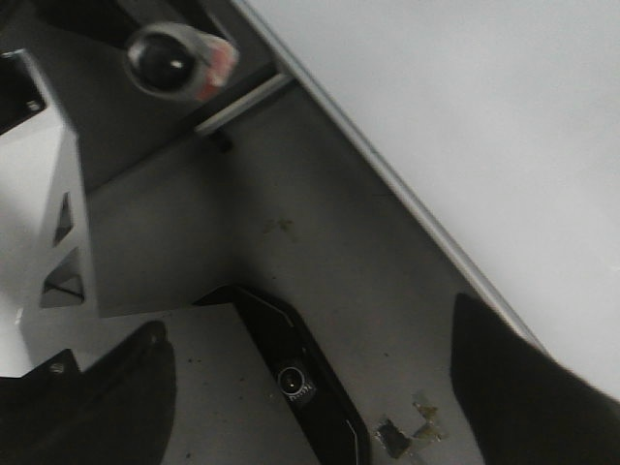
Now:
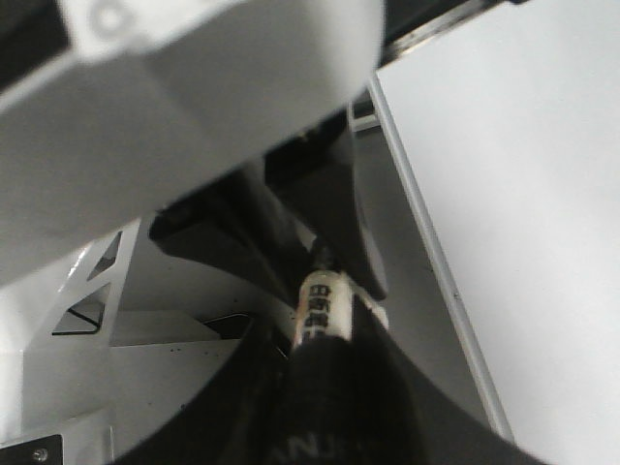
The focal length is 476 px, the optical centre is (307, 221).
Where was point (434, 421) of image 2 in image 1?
on the gripper
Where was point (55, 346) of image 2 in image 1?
[47, 317]
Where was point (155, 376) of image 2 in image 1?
hidden
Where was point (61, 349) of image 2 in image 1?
[53, 320]
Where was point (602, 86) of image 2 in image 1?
out of view
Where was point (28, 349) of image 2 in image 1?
[21, 323]
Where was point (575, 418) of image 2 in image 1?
[486, 190]
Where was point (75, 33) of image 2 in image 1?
out of view
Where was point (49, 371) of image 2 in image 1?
[48, 340]
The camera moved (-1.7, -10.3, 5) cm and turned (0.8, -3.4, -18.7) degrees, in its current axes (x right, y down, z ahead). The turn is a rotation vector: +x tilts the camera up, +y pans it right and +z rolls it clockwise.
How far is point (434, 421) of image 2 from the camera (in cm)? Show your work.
In image 1: it moves with the camera, so can't triangulate
Depth by eye ≈ 7.0 cm
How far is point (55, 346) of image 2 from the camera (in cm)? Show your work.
In image 1: (47, 317)
Lens distortion: small
Corrected for the turn = (47, 317) rotated by (-0.8, 3.4, 18.7) degrees = (64, 239)
Parallax in y = 239 - 346 = -107 px
Pixels from centre = 239 - 221 = 18 px
Depth = (focal length * move down - pixels from centre * move ahead) / parallax = (476 * (-10.3) - 18 * 5) / (-107) = (-4902.8 - 90) / (-107) = -4992.8 / (-107) = 46.7 cm
